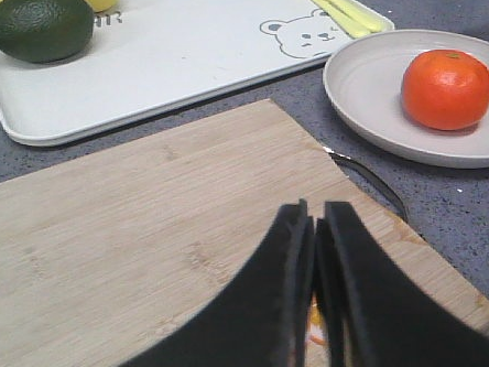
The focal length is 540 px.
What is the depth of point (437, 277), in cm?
30.3
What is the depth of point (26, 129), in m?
0.41
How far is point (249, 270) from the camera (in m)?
0.09
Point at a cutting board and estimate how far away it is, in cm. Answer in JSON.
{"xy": [95, 252], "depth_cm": 30.9}
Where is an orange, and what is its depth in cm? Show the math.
Position in the image: (447, 85)
Edge pixels: (447, 50), (447, 129)
Size in the image = 129 - 50 = 79 px
Real size ≈ 6.3 cm
Distance from the camera = focal length * real size / size in the image = 540 * 6.3 / 79 = 43.1 cm
